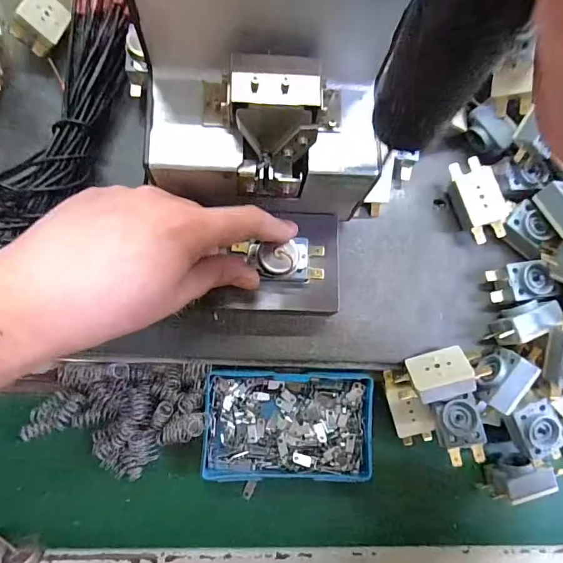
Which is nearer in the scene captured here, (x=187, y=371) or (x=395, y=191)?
(x=187, y=371)

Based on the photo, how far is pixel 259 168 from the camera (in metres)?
0.224

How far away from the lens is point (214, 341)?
27.9 centimetres

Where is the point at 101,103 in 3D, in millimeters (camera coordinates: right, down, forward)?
(-125, -123, 282)

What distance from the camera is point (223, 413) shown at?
0.286 meters

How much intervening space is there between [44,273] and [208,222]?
0.075m

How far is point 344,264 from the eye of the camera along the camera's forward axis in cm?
29.4

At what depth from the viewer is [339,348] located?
284mm

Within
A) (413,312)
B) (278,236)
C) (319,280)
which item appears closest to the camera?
(278,236)

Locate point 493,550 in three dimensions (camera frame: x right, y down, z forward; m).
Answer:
(0.154, 0.195, 0.296)

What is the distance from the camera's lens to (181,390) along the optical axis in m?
0.277

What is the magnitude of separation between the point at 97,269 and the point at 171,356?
4.54 inches

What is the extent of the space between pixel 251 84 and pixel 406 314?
0.185 m

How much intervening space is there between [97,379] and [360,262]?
202 millimetres

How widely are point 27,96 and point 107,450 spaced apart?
0.260 meters

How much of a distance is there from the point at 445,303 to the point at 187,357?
0.613ft

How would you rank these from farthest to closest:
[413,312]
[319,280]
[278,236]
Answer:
[413,312] → [319,280] → [278,236]

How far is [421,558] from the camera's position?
0.956ft

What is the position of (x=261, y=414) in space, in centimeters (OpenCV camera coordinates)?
(-1.4, 9.6, 29.5)

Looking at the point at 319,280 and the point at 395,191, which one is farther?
the point at 395,191

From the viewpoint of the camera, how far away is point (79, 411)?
0.923 ft

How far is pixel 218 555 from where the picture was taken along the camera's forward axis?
280 millimetres
